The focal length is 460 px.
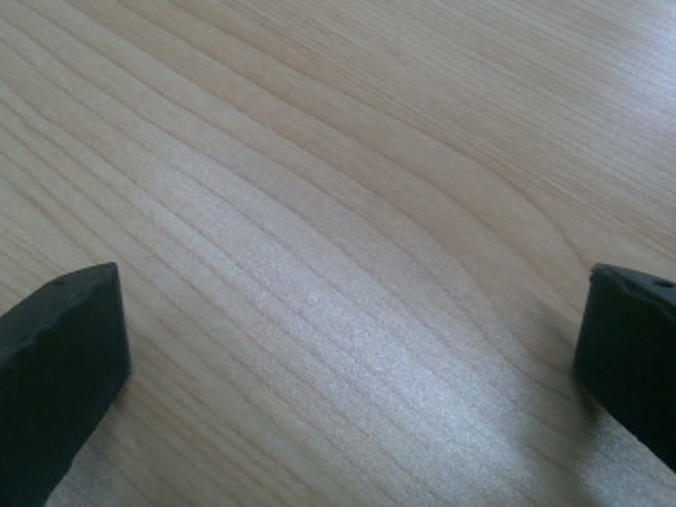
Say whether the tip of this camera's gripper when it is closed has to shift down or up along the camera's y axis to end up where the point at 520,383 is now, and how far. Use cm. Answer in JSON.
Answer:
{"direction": "down", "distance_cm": 2.1}

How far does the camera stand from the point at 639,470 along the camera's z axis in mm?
91

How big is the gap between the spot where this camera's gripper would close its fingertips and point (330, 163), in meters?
0.031

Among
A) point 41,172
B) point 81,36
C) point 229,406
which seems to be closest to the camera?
point 229,406

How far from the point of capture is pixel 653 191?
0.121m

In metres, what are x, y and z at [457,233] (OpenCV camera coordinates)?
(0.028, -0.005, 0.112)

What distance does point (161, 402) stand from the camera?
0.091 meters

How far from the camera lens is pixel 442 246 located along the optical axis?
110mm

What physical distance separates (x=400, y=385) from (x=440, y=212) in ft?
0.143

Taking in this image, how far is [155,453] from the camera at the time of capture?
0.087 m

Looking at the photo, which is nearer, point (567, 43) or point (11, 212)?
point (11, 212)

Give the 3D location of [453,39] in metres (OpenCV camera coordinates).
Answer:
(0.035, -0.066, 0.142)

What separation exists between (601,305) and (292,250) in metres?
0.062

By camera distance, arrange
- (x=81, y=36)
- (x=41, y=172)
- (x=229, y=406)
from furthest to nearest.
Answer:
(x=81, y=36) > (x=41, y=172) > (x=229, y=406)

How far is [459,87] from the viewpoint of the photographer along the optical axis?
13.4 centimetres

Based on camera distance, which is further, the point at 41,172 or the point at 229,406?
the point at 41,172

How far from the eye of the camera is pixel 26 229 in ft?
0.349

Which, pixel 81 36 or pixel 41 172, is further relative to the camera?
pixel 81 36

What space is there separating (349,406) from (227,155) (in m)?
0.070

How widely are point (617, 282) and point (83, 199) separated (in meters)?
0.115

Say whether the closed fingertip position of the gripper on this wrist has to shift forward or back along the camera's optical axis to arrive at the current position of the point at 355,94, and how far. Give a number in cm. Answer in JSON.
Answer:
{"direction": "forward", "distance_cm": 1.8}

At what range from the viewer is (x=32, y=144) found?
0.117 meters

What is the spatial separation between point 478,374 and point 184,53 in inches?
4.71

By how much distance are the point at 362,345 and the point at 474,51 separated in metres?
0.097

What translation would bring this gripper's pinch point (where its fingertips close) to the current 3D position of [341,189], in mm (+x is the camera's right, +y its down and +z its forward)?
(-1, -23, 3)

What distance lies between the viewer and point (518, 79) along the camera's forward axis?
0.136 m

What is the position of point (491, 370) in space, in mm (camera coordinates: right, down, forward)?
(32, 25, 98)
